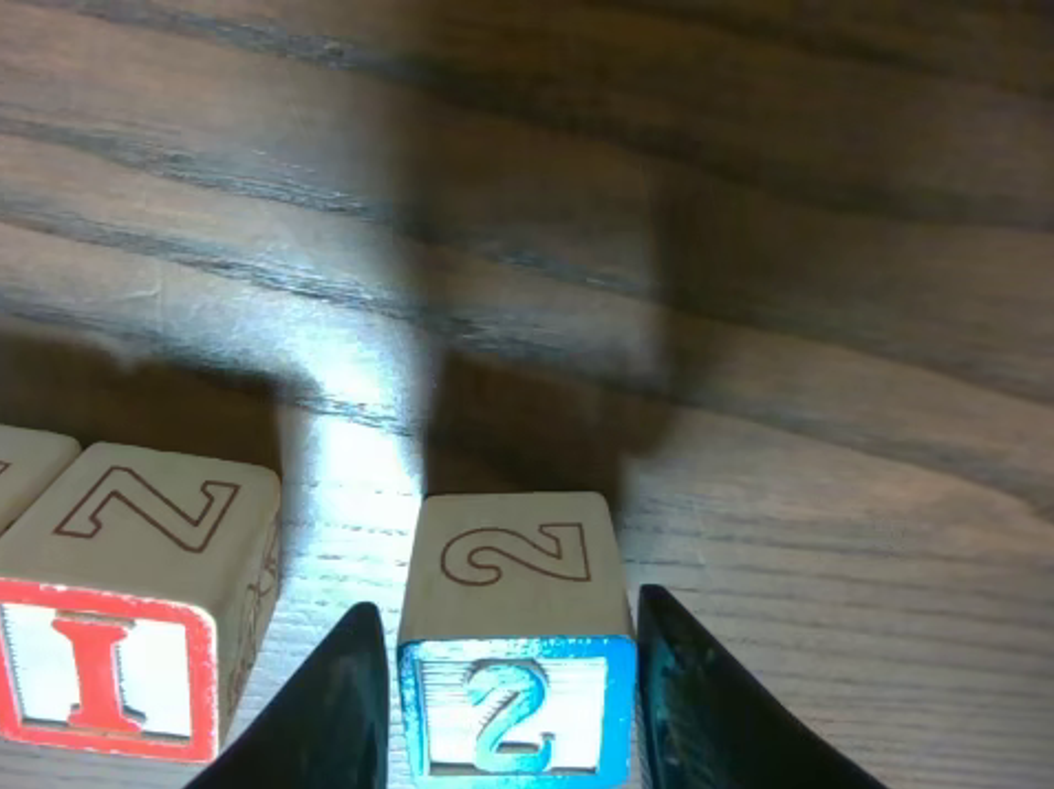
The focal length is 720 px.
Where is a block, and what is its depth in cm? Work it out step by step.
Pixel: (514, 618)
Opposite edges: (400, 642), (631, 642)
Apparent size = 631 - 400 = 231 px
Actual size ≈ 2.8 cm
Depth = focal length · actual size / apparent size = 720 · 2.8 / 231 = 8.7 cm
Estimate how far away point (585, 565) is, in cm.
9.6
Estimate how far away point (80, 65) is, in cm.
8.5
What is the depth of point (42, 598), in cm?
8.4
